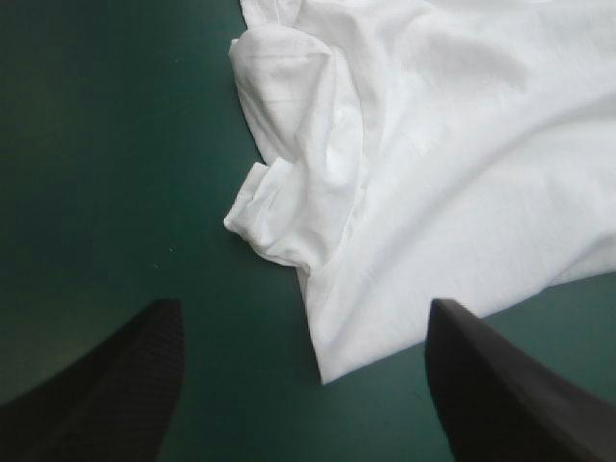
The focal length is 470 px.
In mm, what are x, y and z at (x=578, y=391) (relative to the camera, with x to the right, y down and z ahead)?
(45, 30, 78)

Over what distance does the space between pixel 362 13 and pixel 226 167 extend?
5.58 inches

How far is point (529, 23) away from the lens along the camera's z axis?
33.1 cm

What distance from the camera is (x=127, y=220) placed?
0.306m

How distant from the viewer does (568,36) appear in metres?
0.330

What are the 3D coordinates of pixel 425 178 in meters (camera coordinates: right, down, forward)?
(0.079, -0.019, 0.309)

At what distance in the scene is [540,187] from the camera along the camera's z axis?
1.019ft

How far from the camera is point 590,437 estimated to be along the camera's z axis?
6.4 centimetres

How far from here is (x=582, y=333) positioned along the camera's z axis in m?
0.301

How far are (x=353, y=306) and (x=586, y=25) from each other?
252mm

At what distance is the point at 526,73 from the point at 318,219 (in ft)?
0.577

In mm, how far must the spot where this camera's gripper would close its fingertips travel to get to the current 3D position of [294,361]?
185

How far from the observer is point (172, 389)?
11.1 cm

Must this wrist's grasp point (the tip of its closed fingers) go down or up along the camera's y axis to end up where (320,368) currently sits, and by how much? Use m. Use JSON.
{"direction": "down", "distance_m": 0.065}

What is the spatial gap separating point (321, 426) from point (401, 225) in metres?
0.132

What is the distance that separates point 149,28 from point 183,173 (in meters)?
0.105

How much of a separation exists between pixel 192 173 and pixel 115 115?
6.5cm

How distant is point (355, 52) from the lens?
32.2 cm

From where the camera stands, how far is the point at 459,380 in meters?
0.098

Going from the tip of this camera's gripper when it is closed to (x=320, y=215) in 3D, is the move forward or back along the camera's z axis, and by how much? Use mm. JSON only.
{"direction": "forward", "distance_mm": 165}

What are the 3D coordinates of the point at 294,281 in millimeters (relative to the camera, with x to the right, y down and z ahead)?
(-6, 47, 302)

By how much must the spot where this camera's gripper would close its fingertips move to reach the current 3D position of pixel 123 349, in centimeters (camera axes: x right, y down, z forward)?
(-3.5, -0.5, -3.0)
